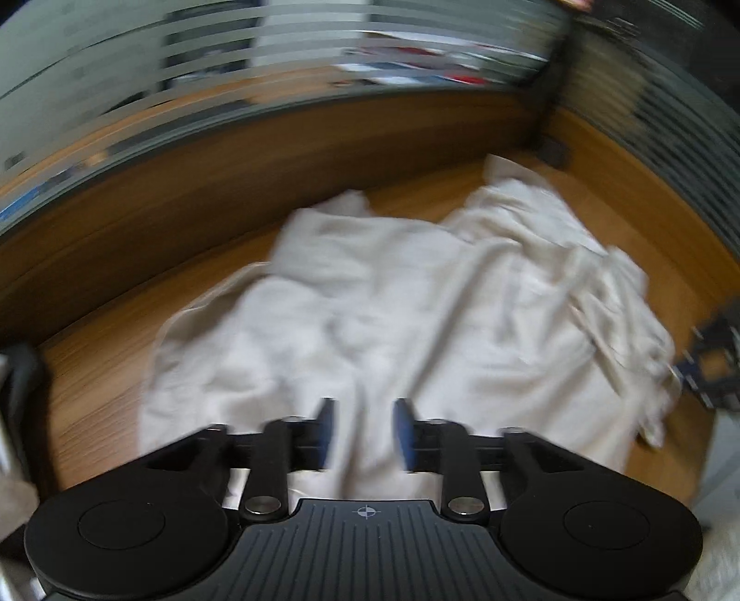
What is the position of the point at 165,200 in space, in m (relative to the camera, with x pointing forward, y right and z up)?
(0.263, -0.183, 0.107)

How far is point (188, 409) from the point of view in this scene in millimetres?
219

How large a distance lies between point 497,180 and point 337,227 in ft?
0.922

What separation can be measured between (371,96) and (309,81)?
2.96 inches

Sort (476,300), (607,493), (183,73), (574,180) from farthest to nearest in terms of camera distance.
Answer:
(574,180) > (476,300) > (183,73) > (607,493)

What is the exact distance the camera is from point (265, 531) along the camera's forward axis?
52mm

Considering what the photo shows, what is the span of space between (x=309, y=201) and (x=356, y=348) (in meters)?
0.201

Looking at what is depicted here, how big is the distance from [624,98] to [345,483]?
2.299 feet

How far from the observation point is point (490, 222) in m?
0.365

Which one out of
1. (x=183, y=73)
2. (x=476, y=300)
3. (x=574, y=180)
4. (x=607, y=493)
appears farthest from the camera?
(x=574, y=180)

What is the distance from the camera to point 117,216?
236 millimetres

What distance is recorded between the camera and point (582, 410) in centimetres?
26.3

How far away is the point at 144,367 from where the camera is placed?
24.0 cm

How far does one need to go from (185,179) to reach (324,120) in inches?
6.10

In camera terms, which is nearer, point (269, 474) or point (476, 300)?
point (269, 474)

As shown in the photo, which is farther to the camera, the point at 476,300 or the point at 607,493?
the point at 476,300

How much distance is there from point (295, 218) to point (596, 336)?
33.7 cm

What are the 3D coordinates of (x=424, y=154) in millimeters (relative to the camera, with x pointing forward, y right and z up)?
(439, 78, 228)

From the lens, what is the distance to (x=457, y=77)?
1.333ft

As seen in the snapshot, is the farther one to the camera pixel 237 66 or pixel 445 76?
pixel 445 76

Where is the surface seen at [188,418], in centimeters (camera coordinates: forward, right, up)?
(21.5, -12.7, -7.0)

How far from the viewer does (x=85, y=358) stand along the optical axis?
0.234m

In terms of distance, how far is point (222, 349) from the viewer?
24.5cm
